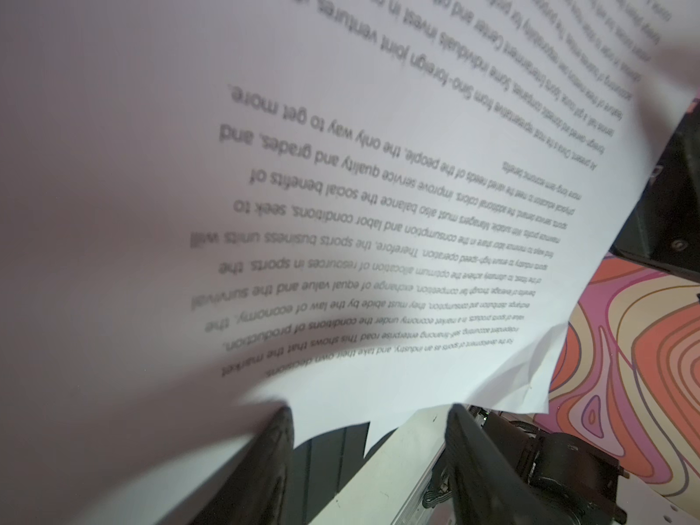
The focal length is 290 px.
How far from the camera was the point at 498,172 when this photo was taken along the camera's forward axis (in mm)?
88

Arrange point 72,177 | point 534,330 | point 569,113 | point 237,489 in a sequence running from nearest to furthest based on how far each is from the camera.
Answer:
point 72,177, point 237,489, point 569,113, point 534,330

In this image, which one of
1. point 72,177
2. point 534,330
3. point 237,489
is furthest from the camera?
point 534,330

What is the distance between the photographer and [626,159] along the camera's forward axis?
0.117 metres

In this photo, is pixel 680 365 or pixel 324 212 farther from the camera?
pixel 680 365

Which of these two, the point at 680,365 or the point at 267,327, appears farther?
the point at 680,365

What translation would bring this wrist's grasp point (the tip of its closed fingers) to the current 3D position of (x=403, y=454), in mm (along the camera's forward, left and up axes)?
(113, -33, -78)

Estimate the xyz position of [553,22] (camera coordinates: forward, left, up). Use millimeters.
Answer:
(73, -54, 59)

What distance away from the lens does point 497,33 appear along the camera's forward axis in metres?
0.068

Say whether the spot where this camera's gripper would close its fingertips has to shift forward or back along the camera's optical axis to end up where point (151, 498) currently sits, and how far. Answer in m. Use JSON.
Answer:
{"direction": "back", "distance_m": 0.024}

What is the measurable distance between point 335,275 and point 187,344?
38 mm

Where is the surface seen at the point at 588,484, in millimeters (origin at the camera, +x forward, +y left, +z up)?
(277, -235, -204)

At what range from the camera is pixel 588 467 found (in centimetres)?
28.9

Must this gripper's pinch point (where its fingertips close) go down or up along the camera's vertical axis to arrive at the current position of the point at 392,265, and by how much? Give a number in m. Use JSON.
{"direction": "up", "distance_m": 0.049}

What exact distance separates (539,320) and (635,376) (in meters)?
0.553

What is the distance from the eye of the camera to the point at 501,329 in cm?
13.7

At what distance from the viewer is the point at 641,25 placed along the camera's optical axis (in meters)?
0.087

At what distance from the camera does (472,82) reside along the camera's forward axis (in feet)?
0.233

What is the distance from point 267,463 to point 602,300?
0.628m

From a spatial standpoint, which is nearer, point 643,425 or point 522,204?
point 522,204

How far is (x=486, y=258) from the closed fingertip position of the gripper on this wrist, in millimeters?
69

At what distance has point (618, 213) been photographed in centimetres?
13.6

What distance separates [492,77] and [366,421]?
0.132 metres

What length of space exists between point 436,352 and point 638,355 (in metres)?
0.590

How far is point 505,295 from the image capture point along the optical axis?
0.123 m

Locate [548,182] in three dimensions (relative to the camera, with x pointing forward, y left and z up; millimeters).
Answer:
(101, -71, 27)

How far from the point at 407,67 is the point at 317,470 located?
0.138 metres
